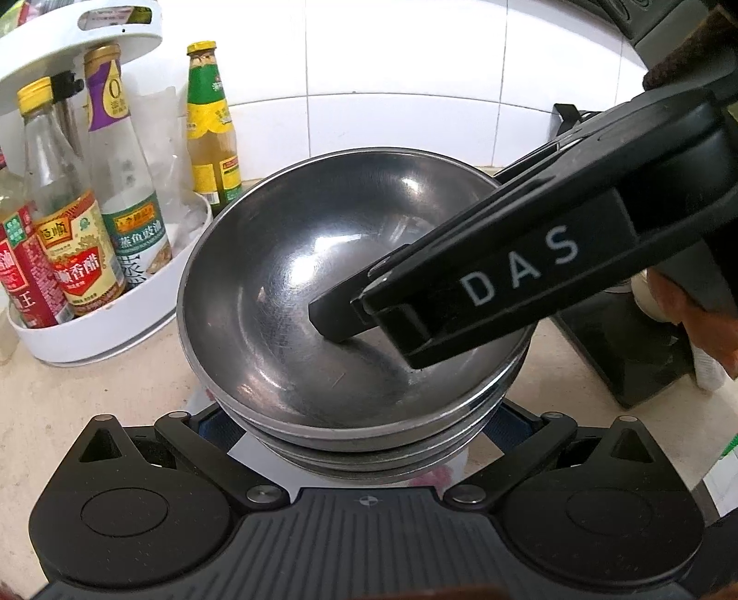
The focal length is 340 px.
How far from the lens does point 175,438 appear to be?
7.8 centimetres

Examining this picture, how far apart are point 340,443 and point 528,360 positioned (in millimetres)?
256

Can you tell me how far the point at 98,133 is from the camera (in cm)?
19.3

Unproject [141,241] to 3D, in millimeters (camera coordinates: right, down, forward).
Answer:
(-213, -67, 268)

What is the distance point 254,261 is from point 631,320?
1.297 ft

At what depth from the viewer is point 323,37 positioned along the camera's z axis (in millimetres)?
376

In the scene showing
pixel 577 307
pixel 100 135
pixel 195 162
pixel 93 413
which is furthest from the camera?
pixel 195 162

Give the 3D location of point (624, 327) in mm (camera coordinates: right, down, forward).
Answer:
(283, 17, 306)

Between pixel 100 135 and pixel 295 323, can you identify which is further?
pixel 100 135

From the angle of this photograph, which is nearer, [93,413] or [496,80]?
[93,413]

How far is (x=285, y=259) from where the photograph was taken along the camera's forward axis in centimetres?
14.5

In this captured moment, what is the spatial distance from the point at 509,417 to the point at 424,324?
62 millimetres

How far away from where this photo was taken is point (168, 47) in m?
0.318

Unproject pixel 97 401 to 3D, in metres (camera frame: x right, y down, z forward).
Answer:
(-0.242, 0.079, 0.230)

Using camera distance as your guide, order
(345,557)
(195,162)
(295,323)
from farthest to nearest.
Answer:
(195,162)
(295,323)
(345,557)

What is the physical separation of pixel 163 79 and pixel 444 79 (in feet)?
1.430

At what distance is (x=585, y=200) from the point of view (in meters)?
0.042

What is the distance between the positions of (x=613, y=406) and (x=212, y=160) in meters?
0.521

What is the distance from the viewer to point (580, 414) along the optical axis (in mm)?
235

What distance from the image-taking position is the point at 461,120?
510 millimetres

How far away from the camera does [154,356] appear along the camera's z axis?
10.82 inches

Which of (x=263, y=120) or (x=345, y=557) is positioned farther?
(x=263, y=120)

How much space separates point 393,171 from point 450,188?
0.082 ft
